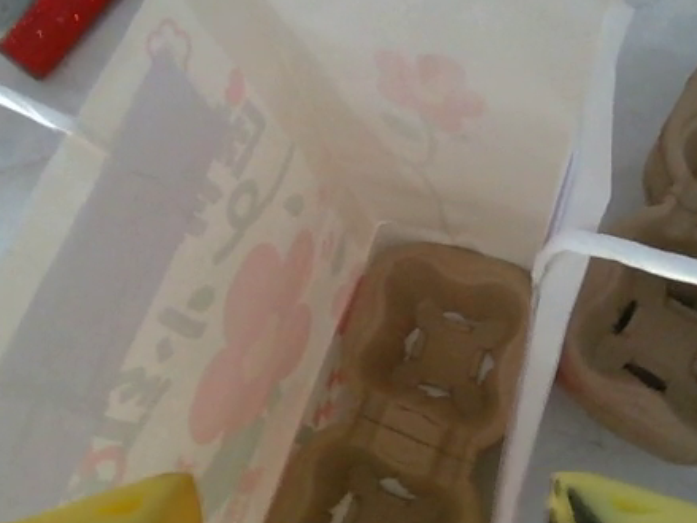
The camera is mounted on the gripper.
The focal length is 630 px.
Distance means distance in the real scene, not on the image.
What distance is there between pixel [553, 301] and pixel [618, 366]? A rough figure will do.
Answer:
23 cm.
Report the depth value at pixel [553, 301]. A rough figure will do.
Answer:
11 cm.
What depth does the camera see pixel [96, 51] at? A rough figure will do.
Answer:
53 cm.
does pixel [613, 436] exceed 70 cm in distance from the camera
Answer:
No.
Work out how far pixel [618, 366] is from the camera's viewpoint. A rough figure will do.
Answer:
31 cm.
